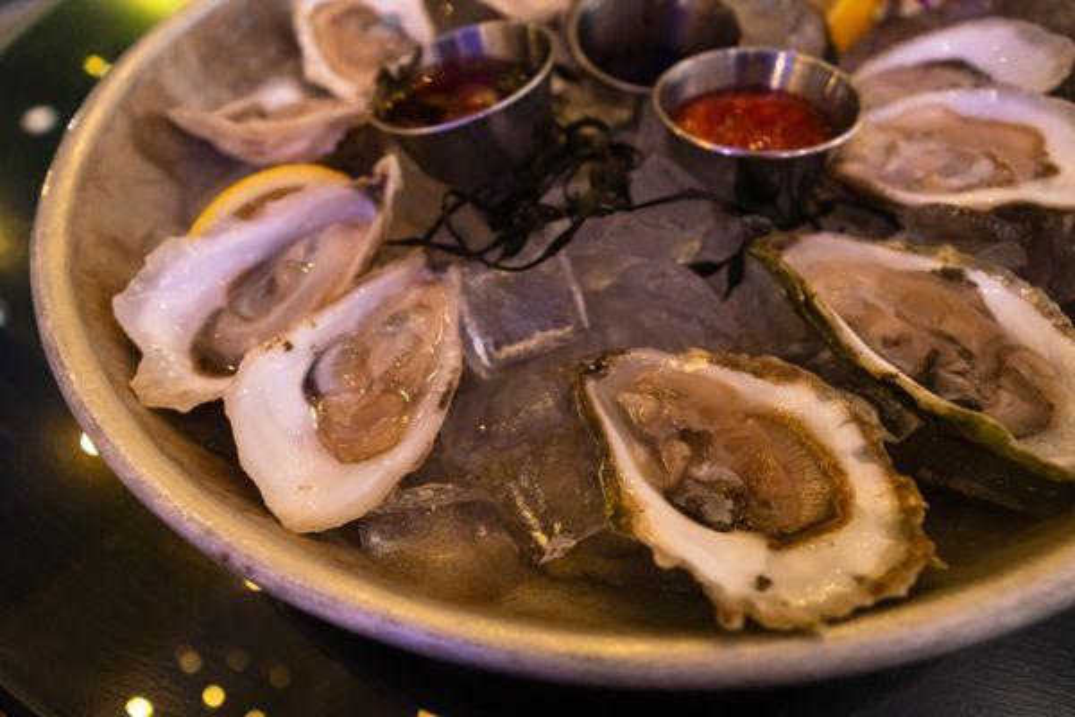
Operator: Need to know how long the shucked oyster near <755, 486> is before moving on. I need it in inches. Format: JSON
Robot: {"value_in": 3.5}
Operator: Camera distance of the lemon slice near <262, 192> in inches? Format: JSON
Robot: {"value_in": 14.0}
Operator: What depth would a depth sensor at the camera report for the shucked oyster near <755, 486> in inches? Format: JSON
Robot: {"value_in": 11.0}
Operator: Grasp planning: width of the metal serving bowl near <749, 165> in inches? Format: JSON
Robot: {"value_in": 2.2}
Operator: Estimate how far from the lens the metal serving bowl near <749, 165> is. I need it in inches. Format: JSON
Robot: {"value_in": 13.5}
